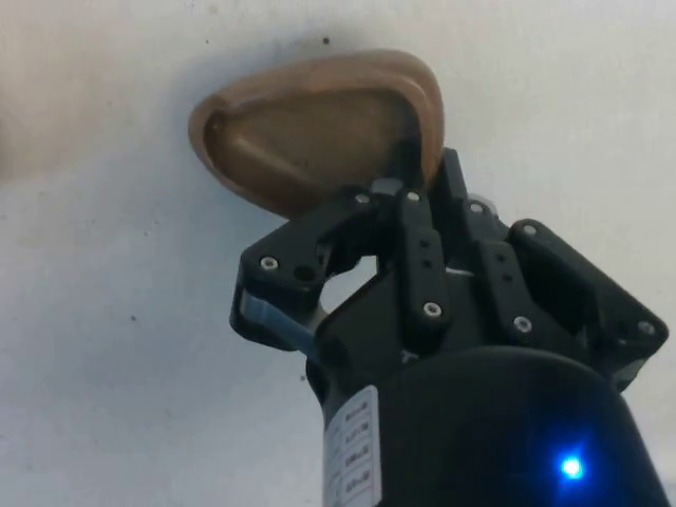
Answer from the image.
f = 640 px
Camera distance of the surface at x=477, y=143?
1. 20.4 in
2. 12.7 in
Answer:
2
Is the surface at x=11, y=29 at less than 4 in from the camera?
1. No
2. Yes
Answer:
1
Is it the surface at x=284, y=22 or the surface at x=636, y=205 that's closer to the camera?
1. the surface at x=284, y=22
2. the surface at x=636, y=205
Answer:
1
